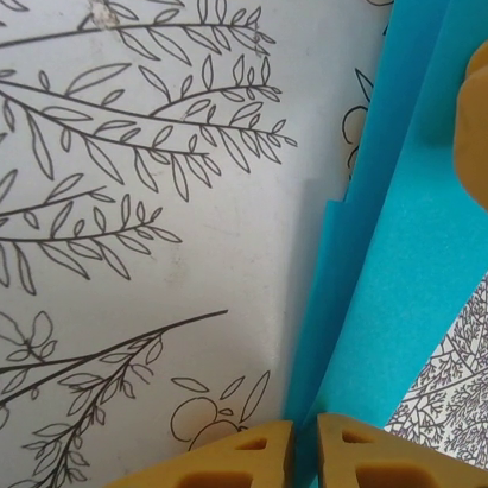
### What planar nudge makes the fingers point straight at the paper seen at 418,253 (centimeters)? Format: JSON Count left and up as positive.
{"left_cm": -2.0, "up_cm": 3.7}

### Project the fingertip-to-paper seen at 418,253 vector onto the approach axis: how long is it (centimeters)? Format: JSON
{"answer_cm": 0.7}

